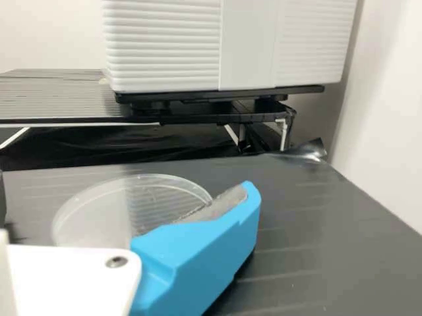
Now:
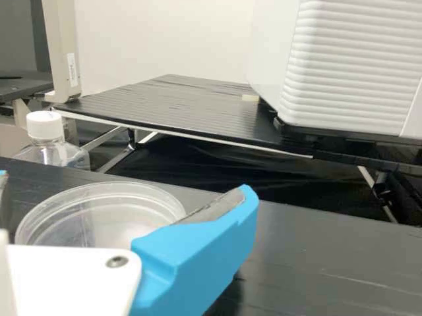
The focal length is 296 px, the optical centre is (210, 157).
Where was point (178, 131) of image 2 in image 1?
[11, 123]
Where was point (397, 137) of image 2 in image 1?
[218, 91]
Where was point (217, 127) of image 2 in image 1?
[59, 112]
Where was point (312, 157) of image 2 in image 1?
[159, 123]
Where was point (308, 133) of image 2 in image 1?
[141, 99]
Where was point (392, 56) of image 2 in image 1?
[189, 15]
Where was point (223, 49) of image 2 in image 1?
[80, 36]
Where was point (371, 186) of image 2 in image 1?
[237, 144]
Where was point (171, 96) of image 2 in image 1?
[14, 90]
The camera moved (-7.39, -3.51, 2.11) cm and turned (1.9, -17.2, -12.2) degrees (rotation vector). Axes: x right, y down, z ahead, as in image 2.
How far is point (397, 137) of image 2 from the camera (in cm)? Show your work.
Same point in image 1: (218, 91)
Lens distortion: small
Without the rotation = (218, 91) rotated by (-1.9, 17.2, 12.2) degrees = (323, 111)
Shift in x = 323 − 397 = -74 px
Pixels from centre = 323 − 210 = 113 px
Depth = (focal length × move right − pixels from centre × move ahead) / shift = (296 × (-7.39) − 113 × 2.11) / (-74) = (-2187.44 − 238.43) / (-74) = -2425.87 / (-74) = 32.8 cm
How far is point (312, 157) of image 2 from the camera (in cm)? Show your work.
Same point in image 1: (159, 123)
Lens distortion: small
Without the rotation = (159, 123) rotated by (-1.9, 17.2, 12.2) degrees = (255, 133)
Shift in x = 255 − 312 = -57 px
Pixels from centre = 255 − 210 = 45 px
Depth = (focal length × move right − pixels from centre × move ahead) / shift = (296 × (-7.39) − 45 × 2.11) / (-57) = (-2187.44 − 94.95) / (-57) = -2282.39 / (-57) = 40.0 cm
